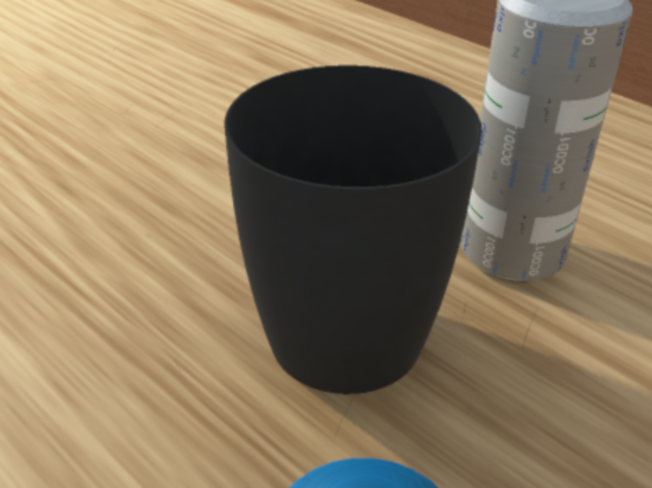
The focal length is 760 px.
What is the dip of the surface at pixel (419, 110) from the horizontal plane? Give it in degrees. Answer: about 89°
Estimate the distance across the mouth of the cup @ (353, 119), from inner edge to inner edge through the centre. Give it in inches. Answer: about 3.5 inches
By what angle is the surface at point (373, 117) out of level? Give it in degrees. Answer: about 88°
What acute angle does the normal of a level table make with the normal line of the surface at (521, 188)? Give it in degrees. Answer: about 90°
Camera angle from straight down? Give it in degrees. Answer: about 53°
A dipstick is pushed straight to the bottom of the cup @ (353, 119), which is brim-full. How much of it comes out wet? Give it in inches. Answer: about 4.2 inches
